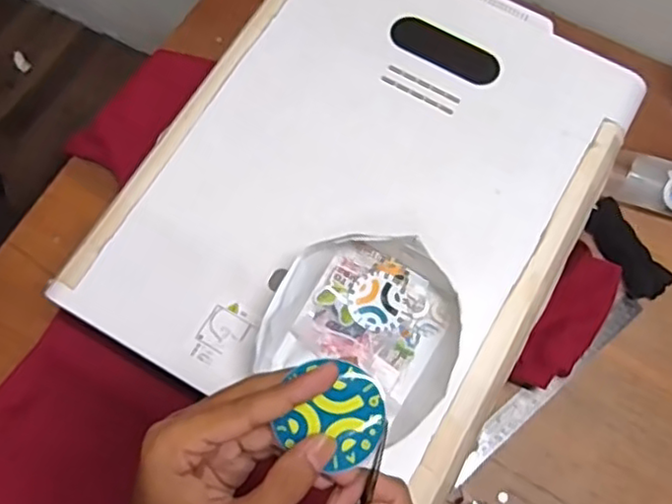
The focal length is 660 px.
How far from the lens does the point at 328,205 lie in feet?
2.100

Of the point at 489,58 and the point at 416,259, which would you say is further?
the point at 489,58

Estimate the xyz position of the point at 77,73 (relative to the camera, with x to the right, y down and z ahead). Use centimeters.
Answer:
(-71.3, -49.2, 183.0)

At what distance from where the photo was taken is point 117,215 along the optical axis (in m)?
0.640

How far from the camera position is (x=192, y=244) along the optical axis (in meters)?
0.628

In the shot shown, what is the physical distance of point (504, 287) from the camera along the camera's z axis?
612 millimetres

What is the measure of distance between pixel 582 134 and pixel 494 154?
3.64 inches

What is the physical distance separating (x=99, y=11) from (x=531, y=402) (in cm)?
173.5

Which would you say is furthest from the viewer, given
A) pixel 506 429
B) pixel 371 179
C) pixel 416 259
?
pixel 506 429

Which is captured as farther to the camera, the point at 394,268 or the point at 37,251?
the point at 37,251

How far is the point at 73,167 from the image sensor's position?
2.714ft

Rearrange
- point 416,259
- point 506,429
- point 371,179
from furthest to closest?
point 506,429, point 371,179, point 416,259

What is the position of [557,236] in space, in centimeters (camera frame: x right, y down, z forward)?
(21.3, -1.5, 63.3)

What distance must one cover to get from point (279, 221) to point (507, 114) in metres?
0.258

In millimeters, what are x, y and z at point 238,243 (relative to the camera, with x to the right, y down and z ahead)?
(-91, -8, 625)

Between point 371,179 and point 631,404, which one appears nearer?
point 371,179

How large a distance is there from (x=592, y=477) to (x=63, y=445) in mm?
565

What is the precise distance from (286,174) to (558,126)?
0.913 feet

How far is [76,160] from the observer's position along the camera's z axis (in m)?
0.830

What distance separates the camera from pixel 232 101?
677mm

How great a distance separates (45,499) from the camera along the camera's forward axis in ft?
2.199

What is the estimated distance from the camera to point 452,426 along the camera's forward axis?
0.576m

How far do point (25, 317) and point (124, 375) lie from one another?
180 mm
